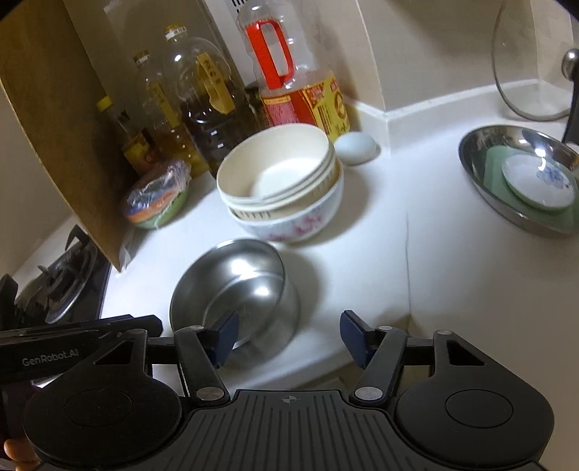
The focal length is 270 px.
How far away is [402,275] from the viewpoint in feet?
0.732

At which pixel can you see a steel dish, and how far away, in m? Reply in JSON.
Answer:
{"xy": [481, 174], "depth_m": 0.245}

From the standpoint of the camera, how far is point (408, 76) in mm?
284

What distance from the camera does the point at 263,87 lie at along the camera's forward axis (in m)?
0.316

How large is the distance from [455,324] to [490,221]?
126 millimetres

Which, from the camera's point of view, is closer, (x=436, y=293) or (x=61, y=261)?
(x=436, y=293)

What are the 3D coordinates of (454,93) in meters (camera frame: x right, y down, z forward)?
(0.259, -0.245, 0.311)

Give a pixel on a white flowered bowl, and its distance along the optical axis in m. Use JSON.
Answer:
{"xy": [290, 228], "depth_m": 0.234}

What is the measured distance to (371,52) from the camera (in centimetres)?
25.7

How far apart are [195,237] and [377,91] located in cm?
32.6

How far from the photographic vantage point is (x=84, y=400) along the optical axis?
4.3cm

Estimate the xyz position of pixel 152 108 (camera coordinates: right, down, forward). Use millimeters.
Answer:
(-257, -269, 414)

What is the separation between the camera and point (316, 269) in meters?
0.261

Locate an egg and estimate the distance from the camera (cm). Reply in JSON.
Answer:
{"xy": [356, 147], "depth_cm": 33.3}

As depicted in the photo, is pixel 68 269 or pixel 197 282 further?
pixel 68 269

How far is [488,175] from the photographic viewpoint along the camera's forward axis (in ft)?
0.809

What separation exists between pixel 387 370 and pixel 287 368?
0.152 m

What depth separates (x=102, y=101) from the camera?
36.8 centimetres

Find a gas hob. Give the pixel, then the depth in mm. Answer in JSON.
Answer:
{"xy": [58, 286], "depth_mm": 389}

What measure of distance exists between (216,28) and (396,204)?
43.4 cm

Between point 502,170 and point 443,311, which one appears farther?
point 502,170
